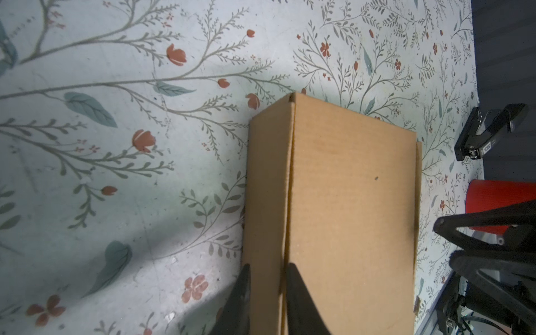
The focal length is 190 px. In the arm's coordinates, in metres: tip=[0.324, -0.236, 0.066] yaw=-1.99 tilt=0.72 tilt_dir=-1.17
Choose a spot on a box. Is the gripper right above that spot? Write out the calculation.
Box: at (334, 189)
Where the gripper would land: (233, 243)
Error right in the picture ~ 0.043 m
Error up in the picture ~ 0.039 m
Picture right, in the arm's axes = (cos(yaw), sin(yaw)) = (cos(-1.99), sin(-1.99)) = (-0.407, -0.913)
Picture up, in the arm's axes = (-sin(yaw), cos(yaw)) = (0.913, -0.407)
Move = error right * picture right + error up * picture up = 0.043 * (-0.407, -0.913) + 0.039 * (0.913, -0.407) = (0.018, -0.055) m
Target = tip + move = (0.324, -0.236) + (0.018, -0.055) = (0.342, -0.291) m
Distance to move = sqrt(0.018**2 + (-0.055)**2) = 0.058 m
Lined up (within 0.02 m)? 0.058 >= 0.02, so no
